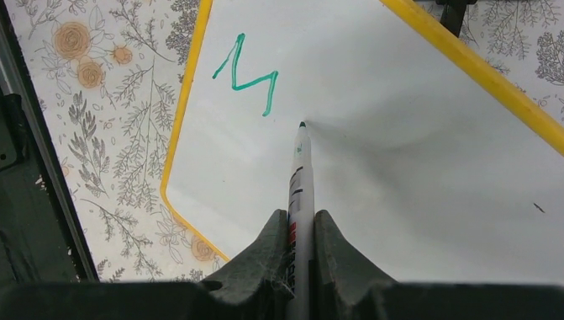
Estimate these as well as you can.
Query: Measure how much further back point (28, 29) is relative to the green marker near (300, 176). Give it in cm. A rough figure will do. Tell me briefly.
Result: Approximately 25 cm.
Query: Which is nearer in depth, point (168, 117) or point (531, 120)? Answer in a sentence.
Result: That's point (531, 120).
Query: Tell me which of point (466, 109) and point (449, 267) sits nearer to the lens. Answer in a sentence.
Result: Point (466, 109) sits closer.
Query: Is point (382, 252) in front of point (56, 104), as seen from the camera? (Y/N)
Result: Y
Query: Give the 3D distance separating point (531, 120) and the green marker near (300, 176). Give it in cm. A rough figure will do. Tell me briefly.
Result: About 9 cm, straight-line.
